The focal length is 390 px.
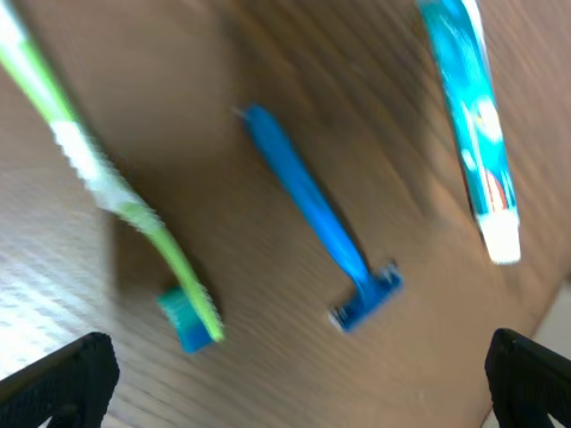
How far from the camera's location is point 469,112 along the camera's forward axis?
0.199 metres

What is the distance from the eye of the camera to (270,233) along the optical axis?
18.3cm

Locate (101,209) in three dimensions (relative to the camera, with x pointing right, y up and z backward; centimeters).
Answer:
(-7.5, 0.2, -15.9)

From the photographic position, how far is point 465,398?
9.09 inches

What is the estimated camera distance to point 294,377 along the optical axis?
0.630 feet

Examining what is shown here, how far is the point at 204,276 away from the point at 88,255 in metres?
0.048

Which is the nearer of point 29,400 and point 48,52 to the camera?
point 29,400

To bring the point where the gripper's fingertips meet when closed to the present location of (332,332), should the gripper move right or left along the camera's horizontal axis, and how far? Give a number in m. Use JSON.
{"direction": "right", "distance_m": 0.023}

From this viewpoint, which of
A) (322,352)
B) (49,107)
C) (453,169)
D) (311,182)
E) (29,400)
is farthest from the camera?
(453,169)

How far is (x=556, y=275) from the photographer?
0.251 m

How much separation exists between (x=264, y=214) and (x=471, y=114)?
120 mm

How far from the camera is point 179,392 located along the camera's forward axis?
0.174 meters

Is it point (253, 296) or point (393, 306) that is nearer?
point (253, 296)

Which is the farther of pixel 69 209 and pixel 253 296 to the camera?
pixel 253 296

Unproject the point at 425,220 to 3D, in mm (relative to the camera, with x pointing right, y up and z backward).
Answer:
(77, -4, -212)

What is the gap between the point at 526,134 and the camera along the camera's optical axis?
0.234 meters

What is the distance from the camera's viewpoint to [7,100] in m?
0.146

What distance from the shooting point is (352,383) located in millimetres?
203

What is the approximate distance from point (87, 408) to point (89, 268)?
0.278 feet

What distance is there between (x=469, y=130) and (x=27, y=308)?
219 millimetres

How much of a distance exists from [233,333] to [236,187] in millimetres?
68

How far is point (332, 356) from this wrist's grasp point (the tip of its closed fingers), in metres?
0.113

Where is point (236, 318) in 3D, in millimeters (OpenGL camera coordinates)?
(-23, -48, -180)

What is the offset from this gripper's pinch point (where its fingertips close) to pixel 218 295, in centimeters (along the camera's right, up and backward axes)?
(-3.1, -0.3, -8.2)

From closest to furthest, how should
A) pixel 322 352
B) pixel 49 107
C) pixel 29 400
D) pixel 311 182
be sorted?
pixel 29 400
pixel 49 107
pixel 311 182
pixel 322 352

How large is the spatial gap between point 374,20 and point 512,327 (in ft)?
0.662

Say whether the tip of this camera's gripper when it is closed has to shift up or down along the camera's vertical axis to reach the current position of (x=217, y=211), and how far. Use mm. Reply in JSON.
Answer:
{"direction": "up", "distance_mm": 35}
